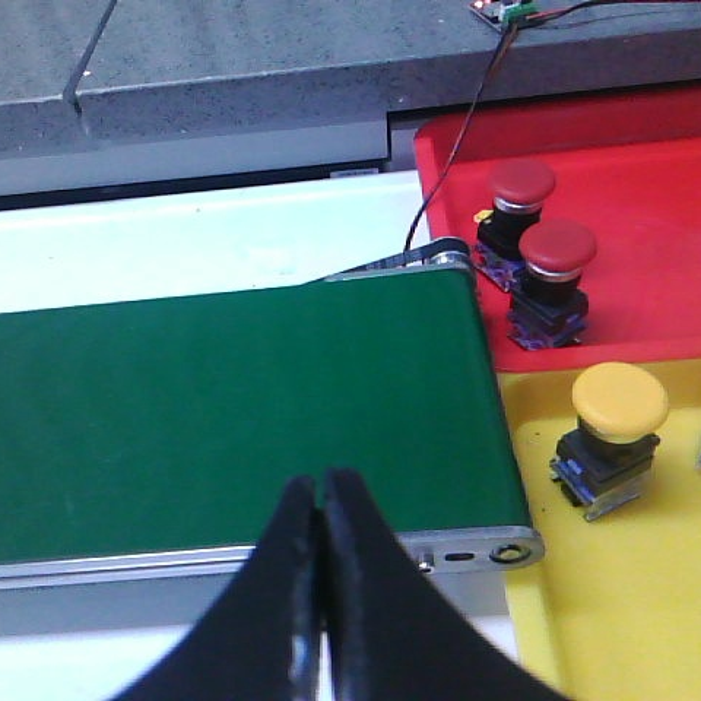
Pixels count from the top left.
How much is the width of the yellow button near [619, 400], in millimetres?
roughly 36mm
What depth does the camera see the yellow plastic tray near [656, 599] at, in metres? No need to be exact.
It's 0.31m away.
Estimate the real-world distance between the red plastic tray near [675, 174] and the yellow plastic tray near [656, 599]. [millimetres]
~318mm
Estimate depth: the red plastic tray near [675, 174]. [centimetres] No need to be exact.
About 51cm.
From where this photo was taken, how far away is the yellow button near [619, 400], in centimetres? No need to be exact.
The camera is 30cm from the yellow button near [619, 400].
